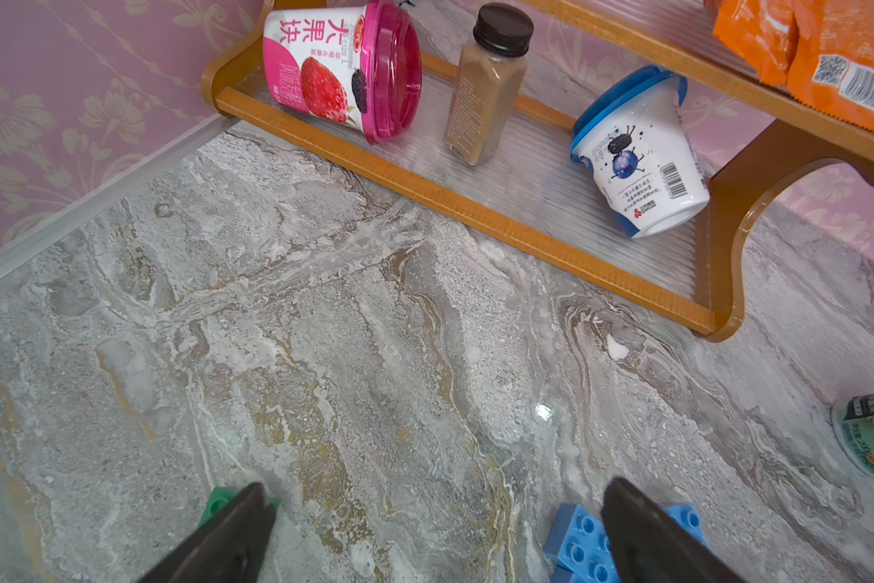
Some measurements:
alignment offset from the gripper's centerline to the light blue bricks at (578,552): 8.1 cm right, 12.4 cm down
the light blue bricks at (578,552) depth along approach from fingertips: 5.4 cm
